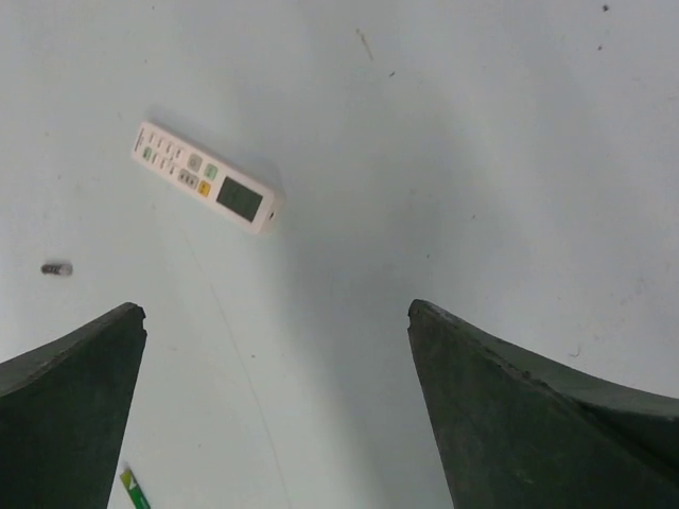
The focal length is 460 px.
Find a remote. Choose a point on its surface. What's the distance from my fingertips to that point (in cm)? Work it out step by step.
Where the fingertips would meet: pixel (275, 309), depth ≈ 14.9 cm
Remote: pixel (231, 193), depth ≈ 34.2 cm
Forward = object depth - fingertip depth = 34.2 - 14.9 = 19.3 cm
Right of the fingertips ≈ -3.4 cm
Down from the fingertips ≈ -6.4 cm
Straight-line distance = sqrt(forward^2 + right^2 + down^2) = sqrt(19.3^2 + (-3.4)^2 + (-6.4)^2) = 20.6 cm
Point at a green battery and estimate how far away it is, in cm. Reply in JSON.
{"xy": [128, 477], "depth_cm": 43.3}
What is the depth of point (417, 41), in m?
0.290
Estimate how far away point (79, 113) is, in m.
0.459
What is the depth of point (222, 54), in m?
0.367
